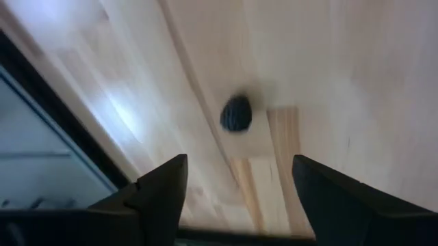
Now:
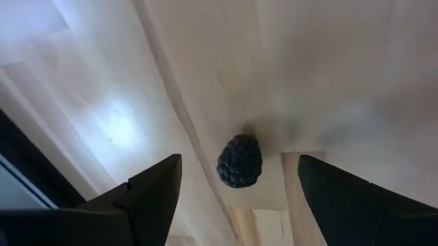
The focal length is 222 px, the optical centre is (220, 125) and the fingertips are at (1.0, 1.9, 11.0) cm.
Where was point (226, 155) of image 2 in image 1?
[227, 110]
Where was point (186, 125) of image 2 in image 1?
[196, 91]
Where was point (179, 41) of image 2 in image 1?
[191, 28]
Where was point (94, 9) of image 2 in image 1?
[130, 8]
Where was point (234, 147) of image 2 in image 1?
[231, 104]
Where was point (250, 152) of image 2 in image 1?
[244, 106]
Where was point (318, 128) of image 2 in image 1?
[293, 87]
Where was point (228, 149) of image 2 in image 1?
[227, 107]
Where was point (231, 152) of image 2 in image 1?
[230, 107]
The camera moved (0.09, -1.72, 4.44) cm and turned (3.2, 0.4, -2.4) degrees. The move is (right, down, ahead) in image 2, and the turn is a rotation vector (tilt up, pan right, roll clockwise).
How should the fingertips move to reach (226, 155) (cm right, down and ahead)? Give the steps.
Same point in image 1: (227, 110)
Lens distortion: small
Without the rotation = (227, 110) rotated by (-3.2, -0.4, 2.4) degrees = (226, 123)
Shift in y = 123 - 155 = -32 px
Pixels from centre = 123 - 125 = -2 px
Depth = (focal length * move down - pixels from centre * move ahead) / shift = (222 * (-1.72) - (-2) * 4.44) / (-32) = (-381.84 - (-8.88)) / (-32) = -372.96 / (-32) = 11.7 cm
Right of the camera = (x - centre x) * depth / focal length = (226 - 220) * 11.7 / 222 = 0.3 cm
Down from the camera = (y - centre y) * depth / focal length = (155 - 125) * 11.7 / 222 = 1.6 cm
From the fingertips = (right, down, depth) - fingertips = (0.3, 1.6, 11.7) - (1.0, 1.9, 11.0) = (-0.7, -0.3, 0.7) cm
Would closing now pinch that exact spot? maybe
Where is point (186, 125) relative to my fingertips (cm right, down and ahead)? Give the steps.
Same point in image 1: (196, 91)
Lens distortion: small
Without the rotation = (196, 91) rotated by (-3.2, -0.4, 2.4) degrees = (196, 103)
Shift in y = 103 - 125 = -22 px
Pixels from centre = 103 - 125 = -22 px
Depth = (focal length * move down - pixels from centre * move ahead) / shift = (222 * (-1.72) - (-22) * 4.44) / (-22) = (-381.84 - (-97.68)) / (-22) = -284.16 / (-22) = 12.9 cm
Right of the camera = (x - centre x) * depth / focal length = (186 - 220) * 12.9 / 222 = -2.0 cm
Down from the camera = (y - centre y) * depth / focal length = (125 - 125) * 12.9 / 222 = 0.0 cm
From the fingertips = (right, down, depth) - fingertips = (-2.0, 0.0, 12.9) - (1.0, 1.9, 11.0) = (-3.0, -1.9, 1.9) cm
Would closing now pinch that exact spot? no
